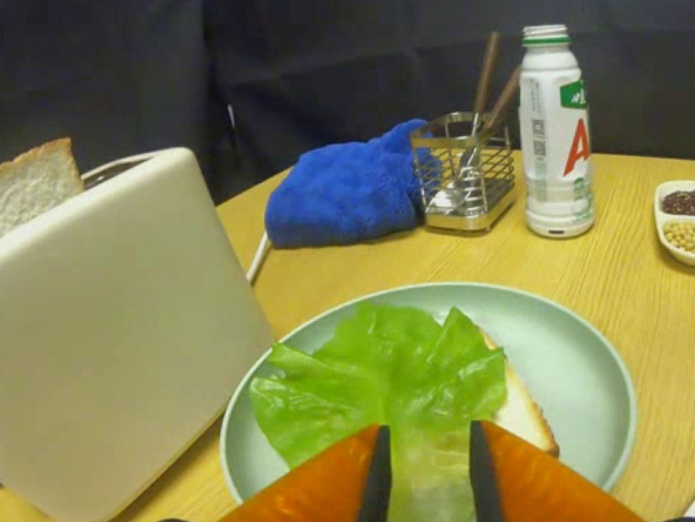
What's the range from the camera to the pale green plate @ (x=581, y=358)? -> 8.3 inches or so.
Find the white bottle and give the pixel. -> (x=556, y=138)
At which pixel can you see any bread, and how far away, in inches? -> (x=525, y=411), 7.3 inches
What distance is there between pixel (x=182, y=165) and pixel (x=629, y=305)? -> Roughly 11.8 inches in a straight line.
